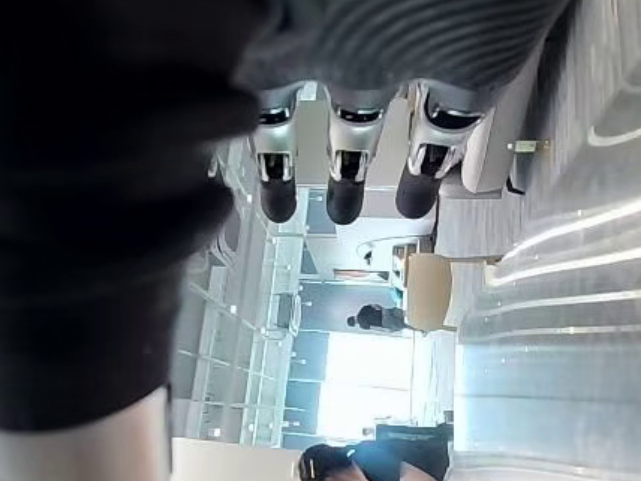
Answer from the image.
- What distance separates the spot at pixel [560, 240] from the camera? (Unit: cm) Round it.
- Looks like 31 cm.
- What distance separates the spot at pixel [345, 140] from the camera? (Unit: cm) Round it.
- Looks like 16 cm.
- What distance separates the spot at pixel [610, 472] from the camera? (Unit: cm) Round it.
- Looks like 21 cm.
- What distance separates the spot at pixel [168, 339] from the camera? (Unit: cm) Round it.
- Looks like 6 cm.
